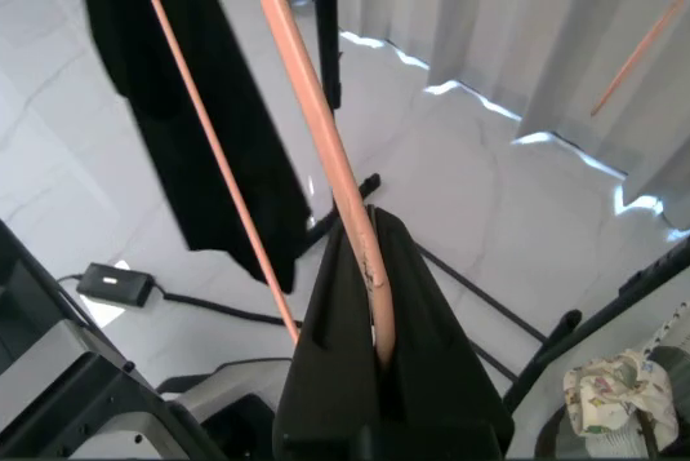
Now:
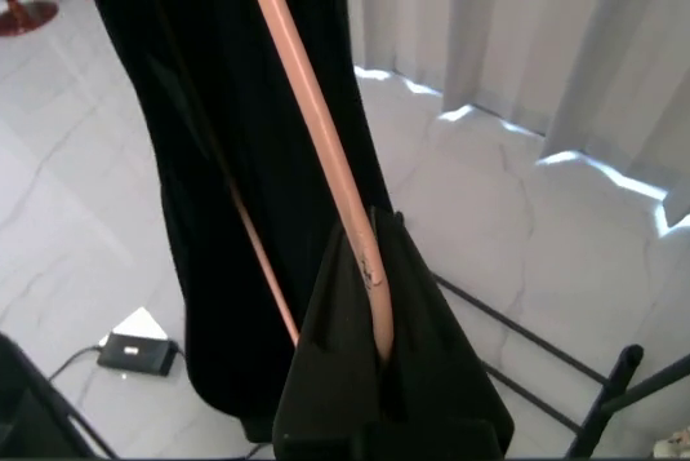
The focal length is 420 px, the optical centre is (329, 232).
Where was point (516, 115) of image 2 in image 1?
[496, 95]
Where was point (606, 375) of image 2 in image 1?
[547, 334]
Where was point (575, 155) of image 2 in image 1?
[548, 137]
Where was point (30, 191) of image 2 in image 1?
[17, 125]
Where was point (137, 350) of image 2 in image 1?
[115, 281]
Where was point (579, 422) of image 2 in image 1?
[517, 373]
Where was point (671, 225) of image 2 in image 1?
[625, 204]
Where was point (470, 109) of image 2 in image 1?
[454, 84]
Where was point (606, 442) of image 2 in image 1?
[537, 388]
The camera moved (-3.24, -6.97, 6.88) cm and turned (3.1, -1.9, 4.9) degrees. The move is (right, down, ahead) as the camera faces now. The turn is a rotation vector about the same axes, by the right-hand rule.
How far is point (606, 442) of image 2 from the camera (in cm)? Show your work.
Match in image 1: (537, 388)
Lens distortion: small
With the camera's turn undone = (537, 388) rotated by (-3.1, 1.9, -4.9) degrees = (573, 398)
Shift in y = 398 − 442 = -44 px
Pixels from centre = 398 − 232 = 166 px
Depth = (focal length × move down − pixels from centre × move ahead) ÷ shift = (420 × (-6.97) − 166 × 6.88) ÷ (-44) = (-2927.4 − 1142.08) ÷ (-44) = -4069.48 ÷ (-44) = 92.5 cm
